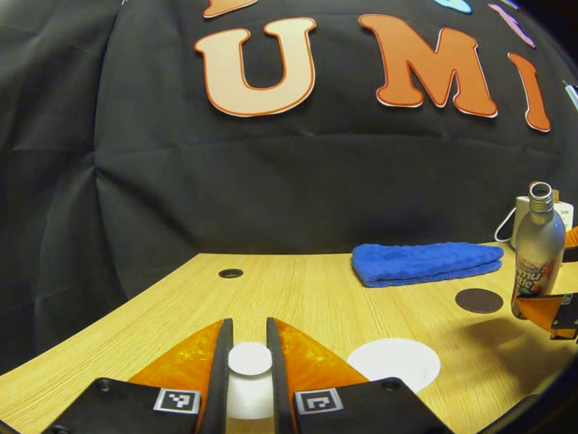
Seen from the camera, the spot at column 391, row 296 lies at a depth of 0.42 m.
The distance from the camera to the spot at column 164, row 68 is 0.51 m.
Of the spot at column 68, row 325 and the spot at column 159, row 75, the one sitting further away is the spot at column 159, row 75.
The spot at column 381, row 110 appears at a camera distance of 0.51 m.
